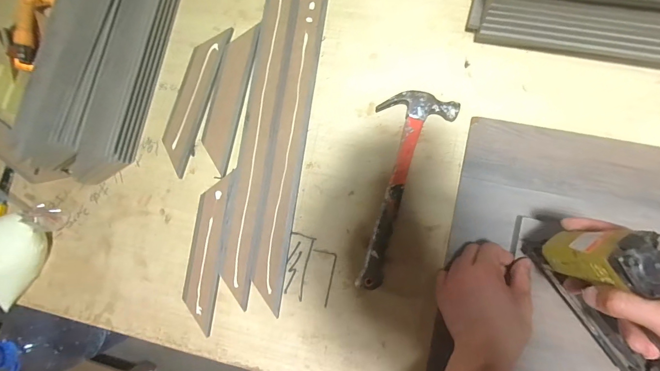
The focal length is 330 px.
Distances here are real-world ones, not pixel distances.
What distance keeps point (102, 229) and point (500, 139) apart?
0.578 meters

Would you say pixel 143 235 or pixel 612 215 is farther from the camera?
pixel 143 235

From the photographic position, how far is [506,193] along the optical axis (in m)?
0.426

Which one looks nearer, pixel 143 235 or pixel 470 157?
pixel 470 157

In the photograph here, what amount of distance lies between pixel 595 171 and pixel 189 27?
0.602 m

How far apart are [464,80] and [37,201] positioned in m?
0.667

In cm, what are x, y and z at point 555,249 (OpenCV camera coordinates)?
(21.6, 6.1, 31.8)

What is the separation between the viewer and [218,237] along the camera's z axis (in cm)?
46.2

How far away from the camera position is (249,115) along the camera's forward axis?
1.572 feet

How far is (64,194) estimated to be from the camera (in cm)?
51.8

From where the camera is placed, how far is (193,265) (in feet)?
1.518

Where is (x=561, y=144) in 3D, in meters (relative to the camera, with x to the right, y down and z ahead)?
(0.295, -0.052, 0.424)

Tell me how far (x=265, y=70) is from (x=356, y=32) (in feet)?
0.465

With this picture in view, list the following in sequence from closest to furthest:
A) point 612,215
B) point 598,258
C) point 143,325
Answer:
point 598,258 < point 612,215 < point 143,325

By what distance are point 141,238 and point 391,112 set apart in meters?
0.405

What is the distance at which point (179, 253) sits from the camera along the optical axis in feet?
1.564

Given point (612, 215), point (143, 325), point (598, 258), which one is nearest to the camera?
point (598, 258)

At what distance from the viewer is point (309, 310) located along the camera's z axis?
44.6 centimetres

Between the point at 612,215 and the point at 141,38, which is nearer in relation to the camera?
the point at 612,215

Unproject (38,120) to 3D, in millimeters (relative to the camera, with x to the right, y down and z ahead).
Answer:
(-401, -89, 457)

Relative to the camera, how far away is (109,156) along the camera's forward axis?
47.3cm

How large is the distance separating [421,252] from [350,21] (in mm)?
341

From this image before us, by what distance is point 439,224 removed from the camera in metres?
0.432
